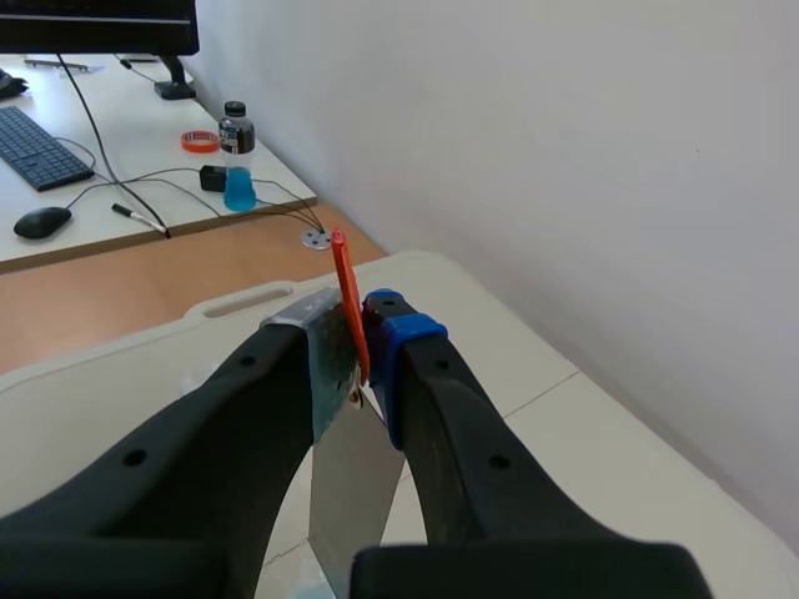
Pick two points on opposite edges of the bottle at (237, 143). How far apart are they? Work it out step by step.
Physical size: about 22.7 cm
Edges: (235, 101), (242, 210)
Size in the image = sqrt((242 - 235)^2 + (210 - 101)^2) = 109 px
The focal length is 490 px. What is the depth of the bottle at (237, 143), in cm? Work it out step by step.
Distance from the camera = focal length * physical size / size in the image = 490 * 22.7 / 109 = 102.0 cm
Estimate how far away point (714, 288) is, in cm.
55.3
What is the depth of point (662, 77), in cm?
53.2
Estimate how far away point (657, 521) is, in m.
0.430
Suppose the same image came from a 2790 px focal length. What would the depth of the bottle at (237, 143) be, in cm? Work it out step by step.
Distance from the camera = focal length * physical size / size in the image = 2790 * 22.7 / 109 = 581.0 cm
